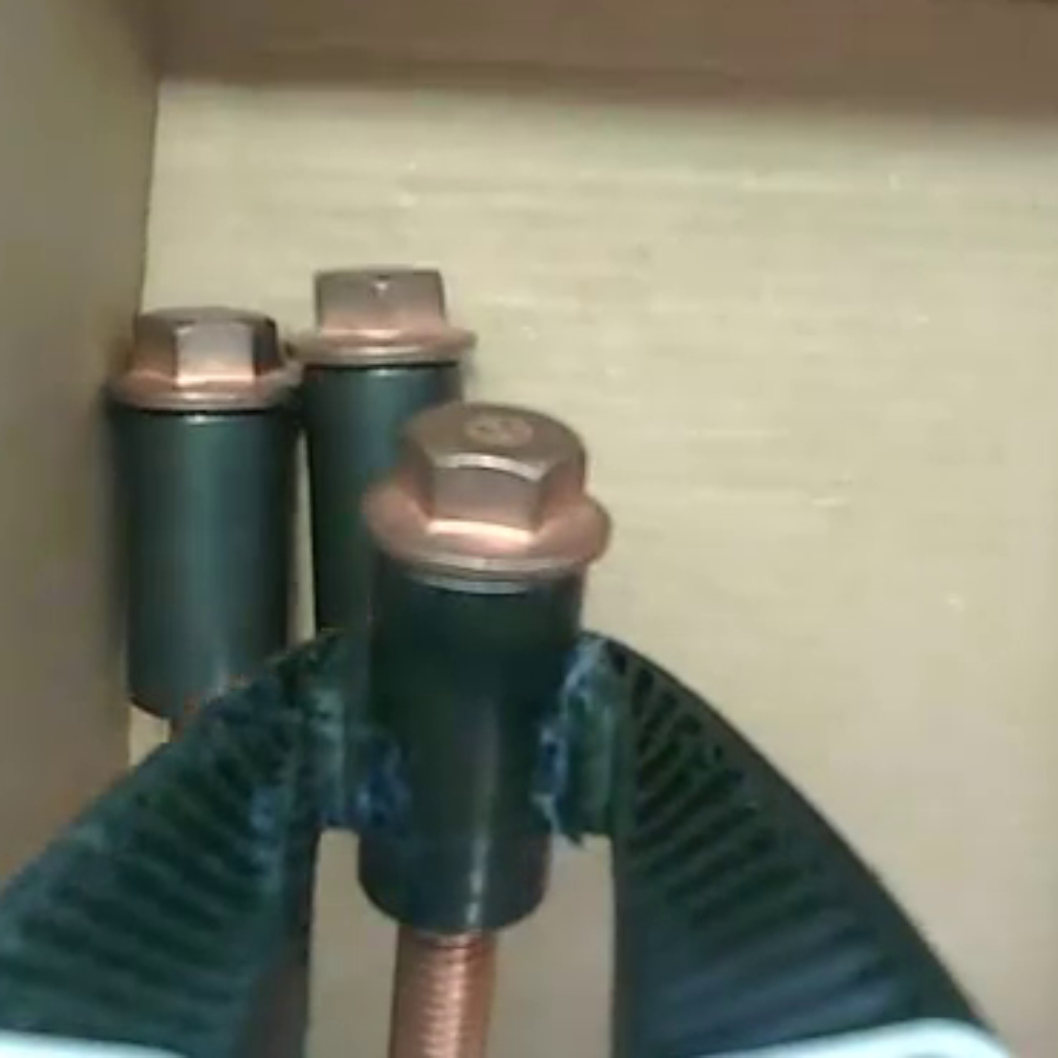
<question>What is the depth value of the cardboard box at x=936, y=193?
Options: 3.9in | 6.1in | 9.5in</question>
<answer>6.1in</answer>
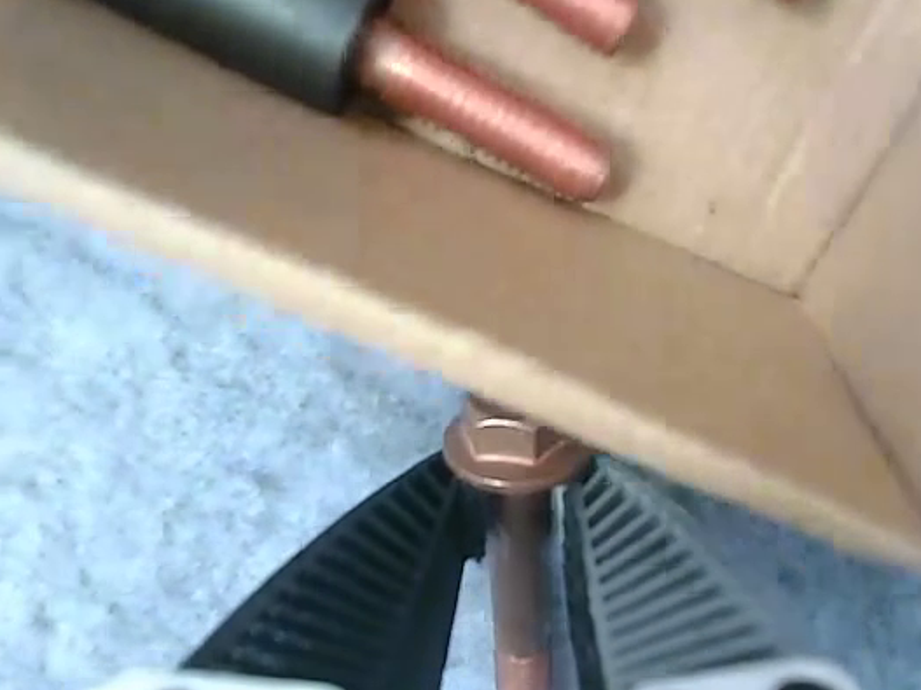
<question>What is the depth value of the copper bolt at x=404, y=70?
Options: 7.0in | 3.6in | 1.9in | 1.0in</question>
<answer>3.6in</answer>
